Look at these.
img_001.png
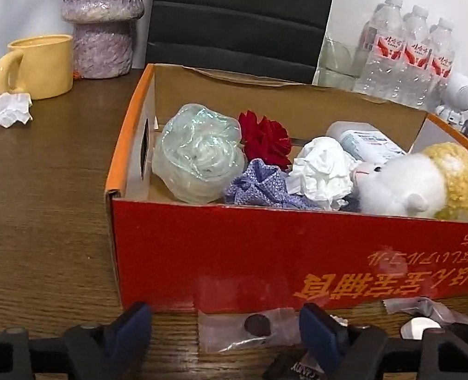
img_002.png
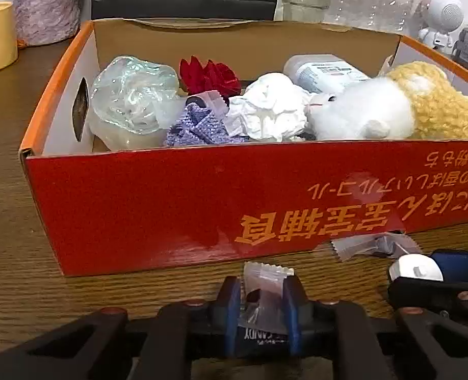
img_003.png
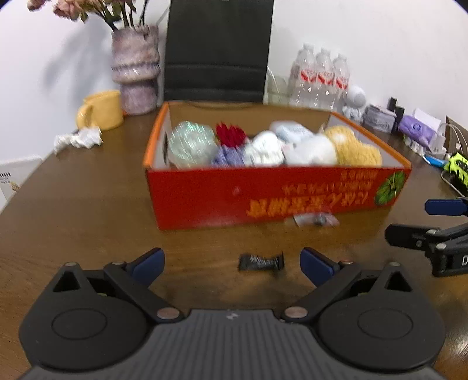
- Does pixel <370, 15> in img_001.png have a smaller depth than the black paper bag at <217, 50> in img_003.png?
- no
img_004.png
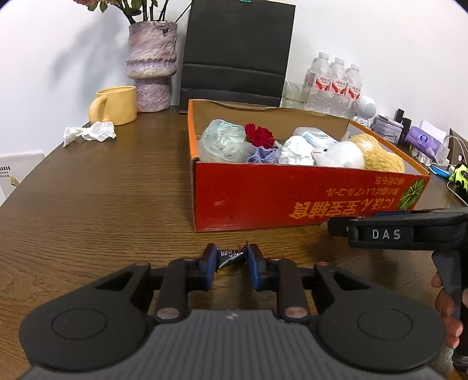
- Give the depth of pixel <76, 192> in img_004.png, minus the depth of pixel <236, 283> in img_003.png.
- 4.8 cm
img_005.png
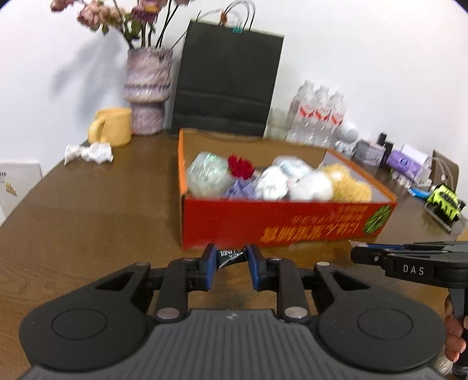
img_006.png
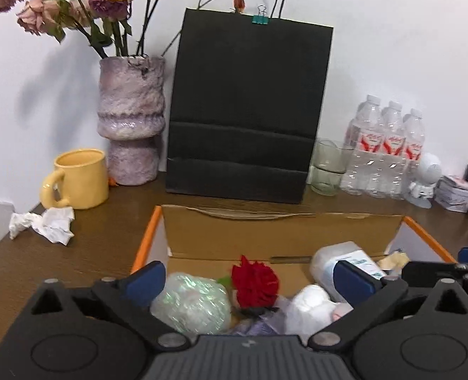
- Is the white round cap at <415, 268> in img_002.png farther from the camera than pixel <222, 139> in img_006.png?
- no
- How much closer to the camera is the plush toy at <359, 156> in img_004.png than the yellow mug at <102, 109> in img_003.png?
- 14.2 cm
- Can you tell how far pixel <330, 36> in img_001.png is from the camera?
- 58.3 cm
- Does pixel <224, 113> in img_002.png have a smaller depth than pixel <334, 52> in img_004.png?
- yes
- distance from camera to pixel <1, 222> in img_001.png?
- 20.0 cm
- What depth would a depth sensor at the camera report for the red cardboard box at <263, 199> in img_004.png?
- 17.8 cm
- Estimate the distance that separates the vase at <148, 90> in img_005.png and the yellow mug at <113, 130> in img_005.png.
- 13.8 cm
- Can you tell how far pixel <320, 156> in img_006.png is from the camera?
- 51.0 cm
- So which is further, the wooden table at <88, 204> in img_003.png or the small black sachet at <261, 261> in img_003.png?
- the wooden table
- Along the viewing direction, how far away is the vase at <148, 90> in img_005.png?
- 47.7 cm
